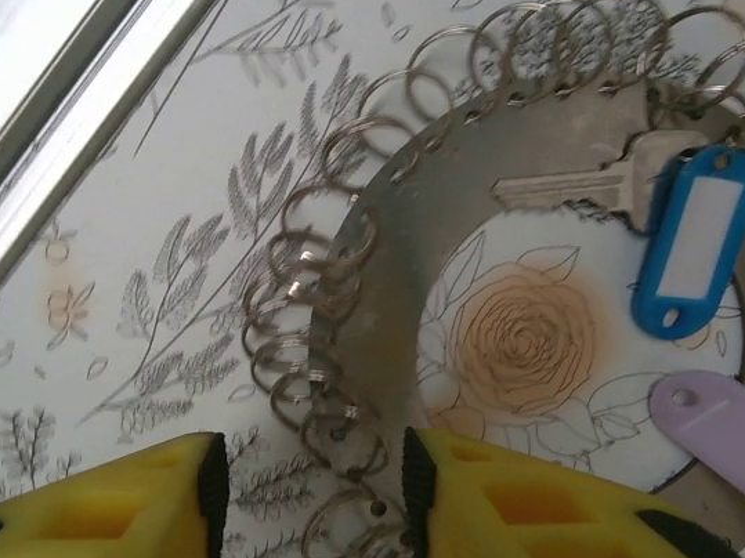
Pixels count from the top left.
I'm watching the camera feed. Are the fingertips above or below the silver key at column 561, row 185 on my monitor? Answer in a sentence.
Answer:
The fingertips appear below the silver key at column 561, row 185 in the picture.
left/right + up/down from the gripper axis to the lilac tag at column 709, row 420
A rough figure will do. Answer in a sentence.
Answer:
The alignment correction needed for the lilac tag at column 709, row 420 in the gripper's own frame is 105 mm right and 28 mm down.
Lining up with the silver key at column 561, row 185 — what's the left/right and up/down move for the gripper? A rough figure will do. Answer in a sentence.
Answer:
To center the silver key at column 561, row 185 on the tool axis, the gripper moves 63 mm right and 30 mm up.
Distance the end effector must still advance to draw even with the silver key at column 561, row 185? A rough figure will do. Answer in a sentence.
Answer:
The gripper's remaining advance to be level with the silver key at column 561, row 185 is 59 mm.
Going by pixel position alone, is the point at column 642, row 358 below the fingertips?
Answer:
No.
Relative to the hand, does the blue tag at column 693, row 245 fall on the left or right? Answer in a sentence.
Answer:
Relative to my fingers, the blue tag at column 693, row 245 is on my right.
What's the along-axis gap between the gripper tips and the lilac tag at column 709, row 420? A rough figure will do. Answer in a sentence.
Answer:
The along-axis distance from the fingertips to the lilac tag at column 709, row 420 works out to 38 mm.
